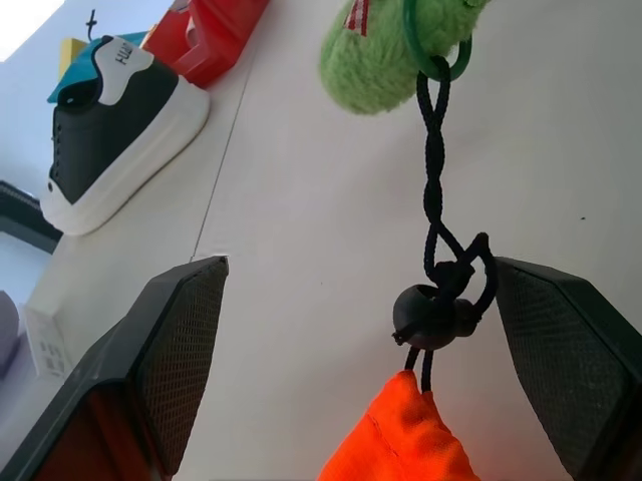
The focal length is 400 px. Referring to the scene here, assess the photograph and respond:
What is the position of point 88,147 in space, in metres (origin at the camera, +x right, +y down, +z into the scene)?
(-0.239, -0.096, 0.403)

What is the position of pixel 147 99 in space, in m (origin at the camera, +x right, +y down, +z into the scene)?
(-0.170, -0.139, 0.385)

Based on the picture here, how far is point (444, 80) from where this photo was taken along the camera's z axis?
0.100 metres

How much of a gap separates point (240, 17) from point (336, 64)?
1.412ft

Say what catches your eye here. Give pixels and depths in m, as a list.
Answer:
- round black stopper [430, 315]: 0.088 m

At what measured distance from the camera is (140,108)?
1.263ft

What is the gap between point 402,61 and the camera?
98 mm

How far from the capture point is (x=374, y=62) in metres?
0.102

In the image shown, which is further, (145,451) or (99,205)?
(99,205)

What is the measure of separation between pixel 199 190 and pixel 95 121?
5.84 inches

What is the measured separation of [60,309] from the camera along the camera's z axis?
411 millimetres

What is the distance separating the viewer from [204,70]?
45.7 centimetres

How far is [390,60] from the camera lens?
0.325 feet

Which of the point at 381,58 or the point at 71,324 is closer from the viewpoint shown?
the point at 381,58

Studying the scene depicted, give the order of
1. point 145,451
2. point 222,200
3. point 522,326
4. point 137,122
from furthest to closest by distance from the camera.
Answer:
point 137,122
point 222,200
point 522,326
point 145,451

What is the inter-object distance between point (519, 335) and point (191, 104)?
39.7 cm

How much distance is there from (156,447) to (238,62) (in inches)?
18.18

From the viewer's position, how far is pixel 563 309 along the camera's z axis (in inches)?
2.77
